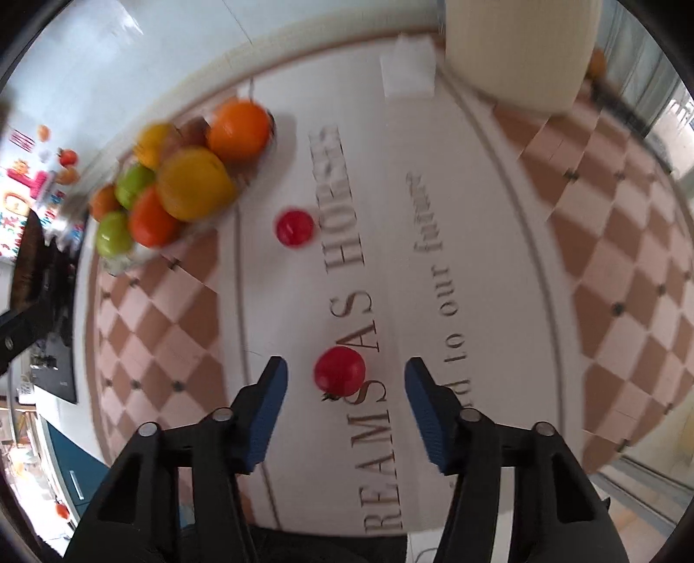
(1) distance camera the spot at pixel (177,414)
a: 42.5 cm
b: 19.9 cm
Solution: b
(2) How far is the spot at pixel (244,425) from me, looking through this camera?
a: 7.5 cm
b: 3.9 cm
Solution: a
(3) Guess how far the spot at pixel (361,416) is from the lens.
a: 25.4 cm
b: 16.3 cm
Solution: b
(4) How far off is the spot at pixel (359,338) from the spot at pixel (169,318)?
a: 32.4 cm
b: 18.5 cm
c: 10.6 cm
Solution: b
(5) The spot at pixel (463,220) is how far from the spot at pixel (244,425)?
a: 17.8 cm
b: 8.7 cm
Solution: a
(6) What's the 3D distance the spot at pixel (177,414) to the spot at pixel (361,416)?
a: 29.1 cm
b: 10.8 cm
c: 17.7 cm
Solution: c
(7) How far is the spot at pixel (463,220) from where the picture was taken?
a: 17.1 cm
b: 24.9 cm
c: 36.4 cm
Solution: a
